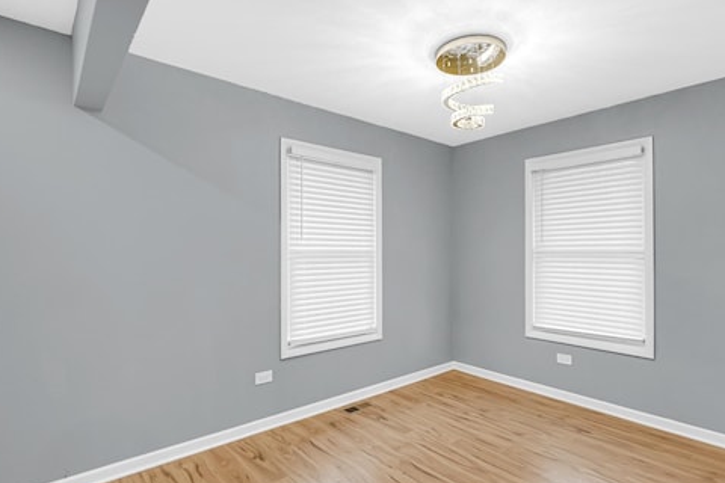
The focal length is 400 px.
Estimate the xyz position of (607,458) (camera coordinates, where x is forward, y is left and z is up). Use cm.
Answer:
(256, -163, -143)

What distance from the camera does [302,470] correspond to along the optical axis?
2554 millimetres

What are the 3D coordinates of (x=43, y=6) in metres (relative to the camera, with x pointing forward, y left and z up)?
(2.19, 1.62, 1.20)

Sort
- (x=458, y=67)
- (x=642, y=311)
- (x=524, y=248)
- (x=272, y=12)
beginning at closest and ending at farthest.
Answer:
(x=272, y=12), (x=458, y=67), (x=642, y=311), (x=524, y=248)

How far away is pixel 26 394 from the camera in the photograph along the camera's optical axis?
2292 mm

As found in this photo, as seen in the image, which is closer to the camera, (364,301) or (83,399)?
(83,399)

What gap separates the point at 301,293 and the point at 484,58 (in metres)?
2.22

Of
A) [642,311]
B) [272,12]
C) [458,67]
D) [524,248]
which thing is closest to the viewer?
[272,12]

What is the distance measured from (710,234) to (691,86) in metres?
1.11

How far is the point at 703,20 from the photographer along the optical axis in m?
2.05

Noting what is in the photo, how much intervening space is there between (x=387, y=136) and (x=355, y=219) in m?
0.92

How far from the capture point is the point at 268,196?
3.22m

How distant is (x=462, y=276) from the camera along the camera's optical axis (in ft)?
14.7

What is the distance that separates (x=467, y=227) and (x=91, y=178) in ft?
11.1

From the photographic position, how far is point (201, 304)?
2881mm

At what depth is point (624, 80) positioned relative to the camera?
280 centimetres

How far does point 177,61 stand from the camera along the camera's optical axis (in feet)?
8.98

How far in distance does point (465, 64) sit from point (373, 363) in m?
2.69

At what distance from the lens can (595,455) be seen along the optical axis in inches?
102

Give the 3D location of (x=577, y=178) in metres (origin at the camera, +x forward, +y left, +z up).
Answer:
(3.55, -1.96, 0.57)

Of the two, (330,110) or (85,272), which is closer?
(85,272)

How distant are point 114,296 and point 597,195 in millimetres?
3736

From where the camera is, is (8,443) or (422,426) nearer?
(8,443)
